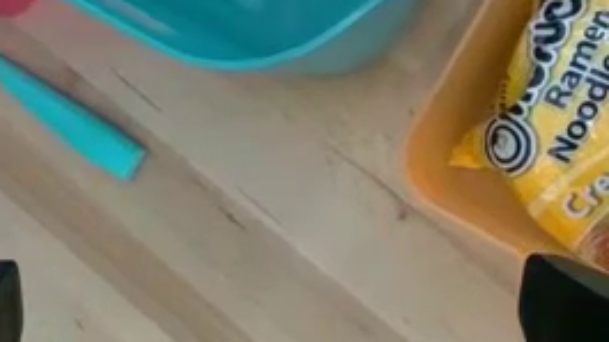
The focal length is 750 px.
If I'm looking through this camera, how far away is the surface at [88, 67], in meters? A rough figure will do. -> Approximately 0.37 m
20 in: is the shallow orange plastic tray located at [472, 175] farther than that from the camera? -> No
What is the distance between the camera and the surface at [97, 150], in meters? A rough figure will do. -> Approximately 0.35 m
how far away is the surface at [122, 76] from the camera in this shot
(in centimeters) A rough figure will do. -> Approximately 36 cm
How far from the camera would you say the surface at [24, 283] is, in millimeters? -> Approximately 369 mm
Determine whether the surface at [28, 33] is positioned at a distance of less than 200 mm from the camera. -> No
